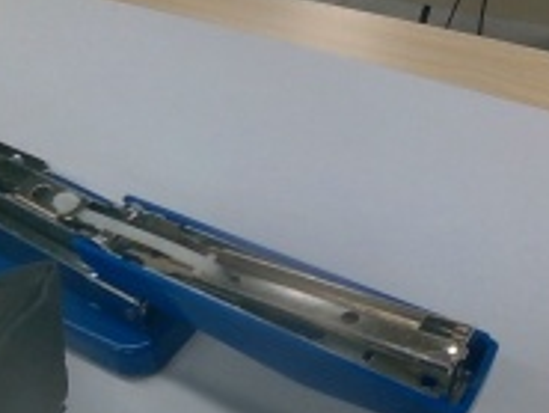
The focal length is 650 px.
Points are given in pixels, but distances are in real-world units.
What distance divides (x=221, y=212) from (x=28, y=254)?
0.233 feet

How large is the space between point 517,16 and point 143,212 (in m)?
1.337

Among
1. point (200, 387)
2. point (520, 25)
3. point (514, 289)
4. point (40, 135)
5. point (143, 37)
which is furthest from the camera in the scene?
point (520, 25)

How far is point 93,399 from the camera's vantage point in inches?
6.91

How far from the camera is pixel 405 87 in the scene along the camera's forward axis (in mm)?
305

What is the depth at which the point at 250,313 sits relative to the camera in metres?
0.157

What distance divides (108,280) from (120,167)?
88 mm

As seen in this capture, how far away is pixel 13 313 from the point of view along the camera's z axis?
0.080 metres

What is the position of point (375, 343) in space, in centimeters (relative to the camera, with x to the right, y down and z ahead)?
(2.2, 3.1, 14.3)

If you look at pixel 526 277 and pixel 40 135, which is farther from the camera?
pixel 40 135

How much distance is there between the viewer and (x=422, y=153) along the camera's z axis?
264mm

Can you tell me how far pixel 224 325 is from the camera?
0.164 meters

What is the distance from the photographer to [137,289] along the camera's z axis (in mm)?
176

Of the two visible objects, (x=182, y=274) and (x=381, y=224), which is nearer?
(x=182, y=274)

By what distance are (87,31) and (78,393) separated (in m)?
0.240

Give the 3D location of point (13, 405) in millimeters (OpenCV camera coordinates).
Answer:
(-32, 24, 77)

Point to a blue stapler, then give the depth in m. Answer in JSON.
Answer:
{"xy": [173, 289], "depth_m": 0.167}

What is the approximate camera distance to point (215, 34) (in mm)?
353
